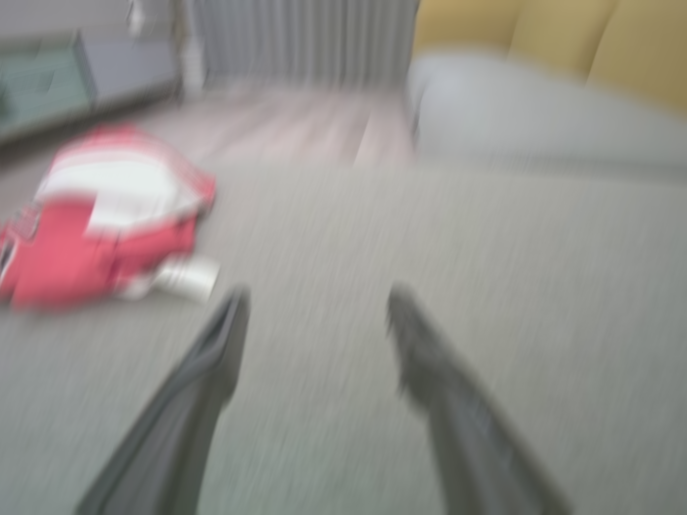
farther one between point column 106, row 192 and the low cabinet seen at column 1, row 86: low cabinet seen at column 1, row 86
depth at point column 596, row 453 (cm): 14.4
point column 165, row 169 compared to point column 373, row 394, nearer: point column 373, row 394
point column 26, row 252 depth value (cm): 21.6
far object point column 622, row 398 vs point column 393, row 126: point column 393, row 126
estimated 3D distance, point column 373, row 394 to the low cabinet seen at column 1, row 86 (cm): 202.5
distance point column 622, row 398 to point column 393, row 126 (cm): 209.9
